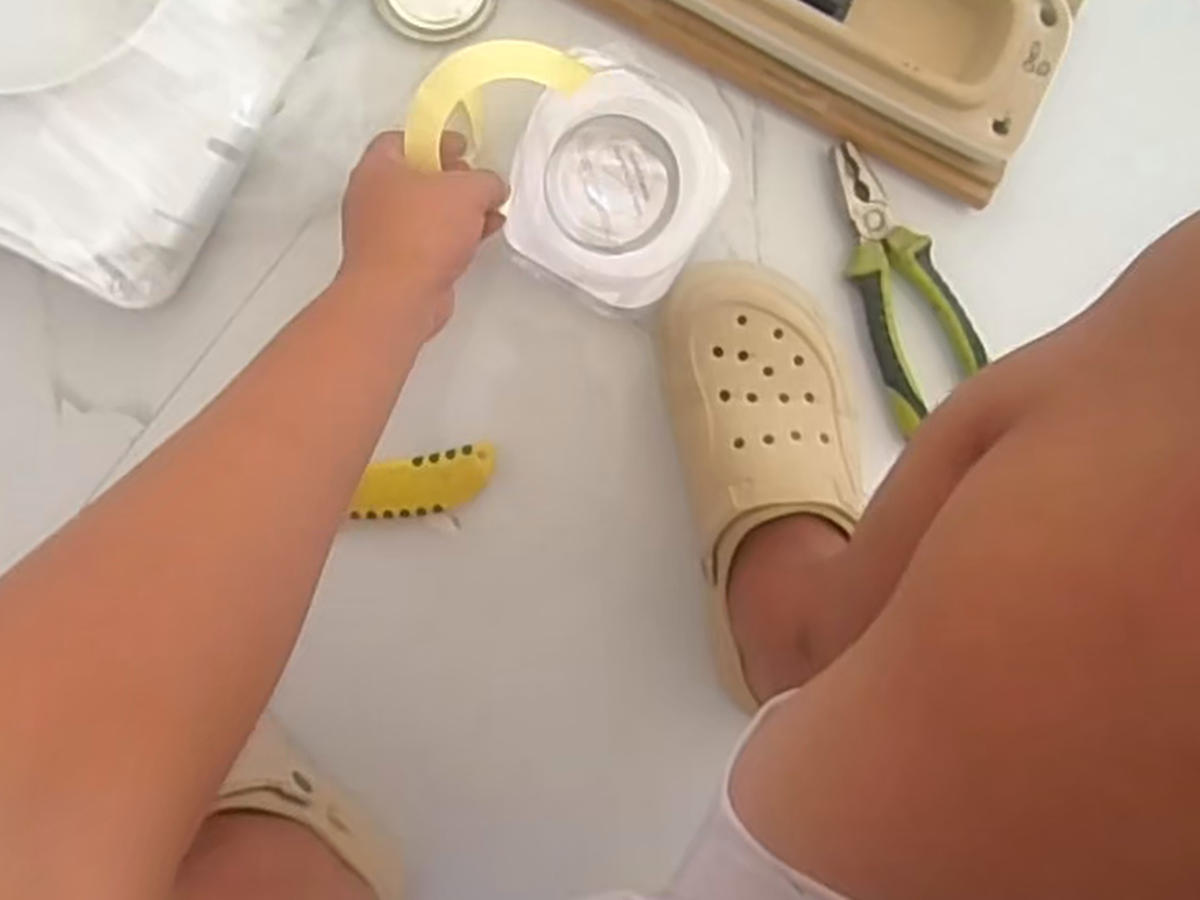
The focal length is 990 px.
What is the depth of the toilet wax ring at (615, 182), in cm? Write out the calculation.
Edge pixels: (667, 87), (555, 278)
Physical size ≈ 13.8 cm
Apparent size = √((667 - 555)² + (278 - 87)²) = 221 px
Distance = focal length × physical size / apparent size = 990 × 13.8 / 221 = 61.8 cm
